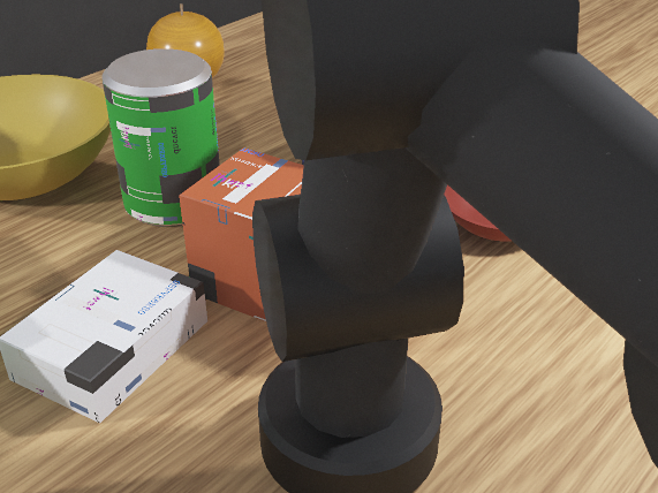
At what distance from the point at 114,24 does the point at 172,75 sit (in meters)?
0.681

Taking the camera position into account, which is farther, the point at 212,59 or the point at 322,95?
the point at 212,59

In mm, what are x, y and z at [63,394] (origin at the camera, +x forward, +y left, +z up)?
(459, 145, -81)

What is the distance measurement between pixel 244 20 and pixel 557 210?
78.5cm

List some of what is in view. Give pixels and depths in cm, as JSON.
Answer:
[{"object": "can", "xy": [160, 129], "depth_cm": 56.4}, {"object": "box", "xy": [104, 334], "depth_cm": 46.7}, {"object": "bowl", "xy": [5, 135], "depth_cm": 70.5}]

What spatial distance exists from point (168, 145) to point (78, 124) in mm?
167

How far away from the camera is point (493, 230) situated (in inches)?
22.44

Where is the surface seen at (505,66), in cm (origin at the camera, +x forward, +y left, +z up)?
(23.0, -4.9, 5.0)

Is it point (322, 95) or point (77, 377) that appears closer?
point (322, 95)

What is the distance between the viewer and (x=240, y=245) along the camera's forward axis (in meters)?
0.501

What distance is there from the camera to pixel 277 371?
440 mm

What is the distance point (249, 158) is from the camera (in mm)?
541

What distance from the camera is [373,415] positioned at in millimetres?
397

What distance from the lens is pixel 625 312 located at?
0.776 feet

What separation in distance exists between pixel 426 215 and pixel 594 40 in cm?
68.8

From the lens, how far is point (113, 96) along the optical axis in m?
0.560

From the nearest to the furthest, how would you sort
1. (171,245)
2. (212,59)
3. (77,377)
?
(77,377)
(171,245)
(212,59)

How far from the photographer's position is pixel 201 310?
20.27 inches
